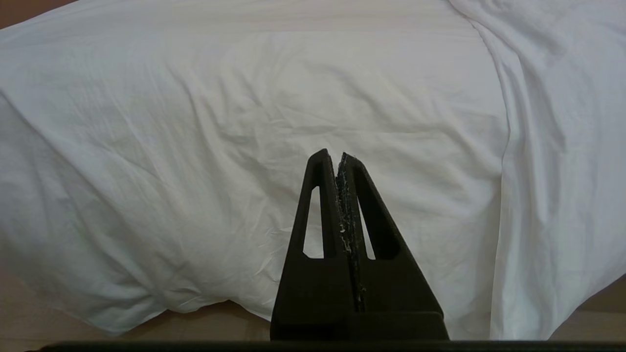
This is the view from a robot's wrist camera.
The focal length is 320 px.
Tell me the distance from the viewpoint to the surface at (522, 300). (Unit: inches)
13.8 in.
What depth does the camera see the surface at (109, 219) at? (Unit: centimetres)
43.9 cm.
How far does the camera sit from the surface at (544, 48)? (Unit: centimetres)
38.0 cm.
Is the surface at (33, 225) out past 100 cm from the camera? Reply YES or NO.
NO.
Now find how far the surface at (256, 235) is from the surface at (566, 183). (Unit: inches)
14.5 in.
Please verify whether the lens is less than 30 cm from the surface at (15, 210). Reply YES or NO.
NO.
